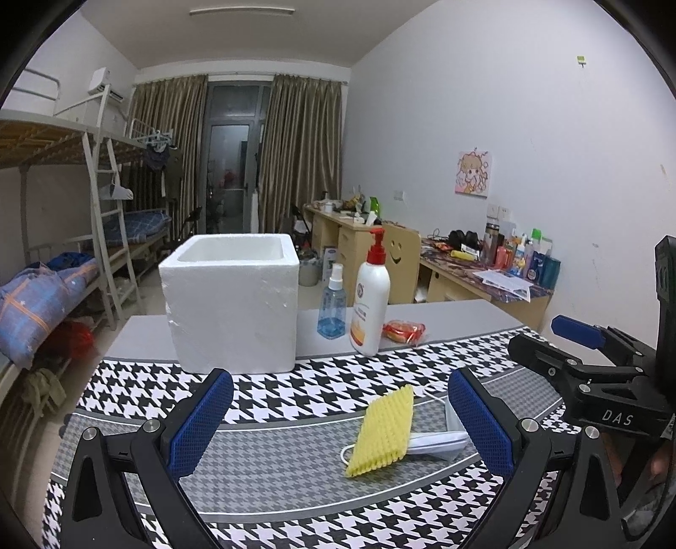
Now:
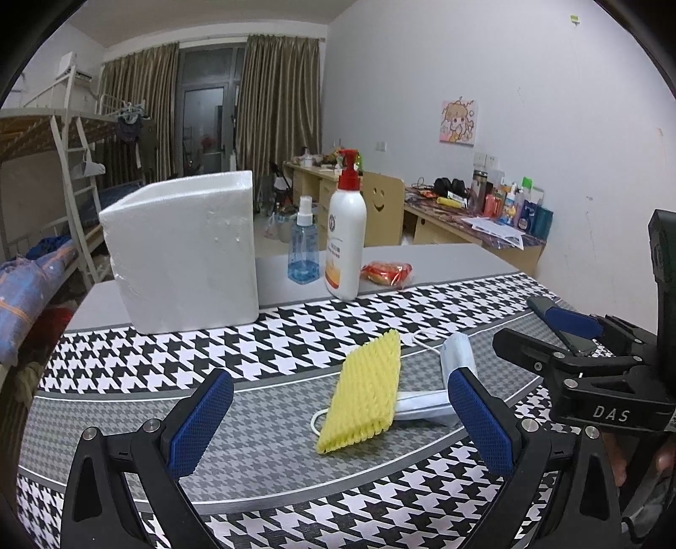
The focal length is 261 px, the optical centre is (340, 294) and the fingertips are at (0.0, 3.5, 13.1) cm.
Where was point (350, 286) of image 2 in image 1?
[373, 344]
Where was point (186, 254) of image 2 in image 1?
[239, 312]
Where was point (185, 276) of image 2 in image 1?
[236, 329]
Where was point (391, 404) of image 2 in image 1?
[406, 440]
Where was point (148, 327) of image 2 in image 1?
[195, 367]
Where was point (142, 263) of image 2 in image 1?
[196, 313]
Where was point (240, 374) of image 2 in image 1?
[280, 415]
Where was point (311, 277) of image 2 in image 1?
[337, 333]
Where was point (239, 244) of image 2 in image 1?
[286, 309]
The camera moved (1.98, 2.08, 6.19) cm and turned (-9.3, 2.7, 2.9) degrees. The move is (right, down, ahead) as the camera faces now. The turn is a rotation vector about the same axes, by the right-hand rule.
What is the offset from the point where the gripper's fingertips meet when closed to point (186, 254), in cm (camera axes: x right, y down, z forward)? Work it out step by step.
Match in image 1: (239, 312)
Lens distortion: too large to triangulate
Estimated depth ≈ 22.5 cm
Right of the camera ≈ -15.2 cm
Down from the camera ≈ -4.0 cm
Offset = (right, down, depth) - fingertips = (-15.2, -4.0, 22.5) - (0.0, 3.5, 13.1) = (-15.2, -7.5, 9.4) cm
Would the fingertips close on that exact spot? no
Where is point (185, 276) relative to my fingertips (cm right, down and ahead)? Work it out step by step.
Match in image 1: (236, 329)
Lens distortion: too large to triangulate
Estimated depth ≈ 23.6 cm
Right of the camera ≈ -16.0 cm
Down from the camera ≈ -1.9 cm
Offset = (right, down, depth) - fingertips = (-16.0, -1.9, 23.6) - (0.0, 3.5, 13.1) = (-16.0, -5.4, 10.5) cm
Would the fingertips close on that exact spot? no
